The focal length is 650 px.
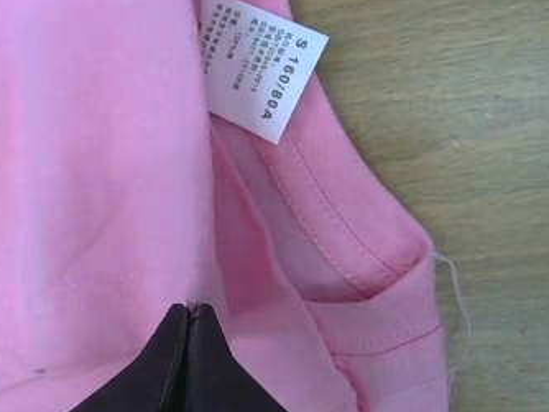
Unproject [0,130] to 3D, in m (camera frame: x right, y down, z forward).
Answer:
(-0.082, -0.023, 0.188)

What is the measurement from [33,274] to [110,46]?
69mm

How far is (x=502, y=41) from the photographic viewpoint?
0.577 ft

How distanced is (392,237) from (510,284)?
0.111 feet

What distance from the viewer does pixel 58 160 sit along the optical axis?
0.588ft

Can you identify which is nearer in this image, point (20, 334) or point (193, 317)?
point (193, 317)

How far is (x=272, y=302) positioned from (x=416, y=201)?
4.9cm

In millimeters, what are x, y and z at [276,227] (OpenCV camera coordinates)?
(0, 6, 186)

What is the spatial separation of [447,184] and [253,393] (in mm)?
106

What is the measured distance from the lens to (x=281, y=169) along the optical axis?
0.606ft

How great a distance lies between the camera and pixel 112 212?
0.178m

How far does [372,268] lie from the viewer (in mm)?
183

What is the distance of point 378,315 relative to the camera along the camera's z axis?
6.92 inches

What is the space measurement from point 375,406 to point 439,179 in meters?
0.065

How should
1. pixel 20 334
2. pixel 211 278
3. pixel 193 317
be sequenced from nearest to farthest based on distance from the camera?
pixel 193 317 < pixel 211 278 < pixel 20 334

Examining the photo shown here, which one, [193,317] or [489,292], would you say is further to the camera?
[489,292]

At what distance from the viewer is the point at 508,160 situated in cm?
17.7

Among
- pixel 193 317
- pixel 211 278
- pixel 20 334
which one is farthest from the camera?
pixel 20 334

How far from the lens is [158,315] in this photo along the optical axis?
173mm

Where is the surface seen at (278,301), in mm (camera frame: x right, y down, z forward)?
(1, 27, 179)

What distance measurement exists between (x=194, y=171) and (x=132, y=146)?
20 millimetres

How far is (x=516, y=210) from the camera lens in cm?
17.8
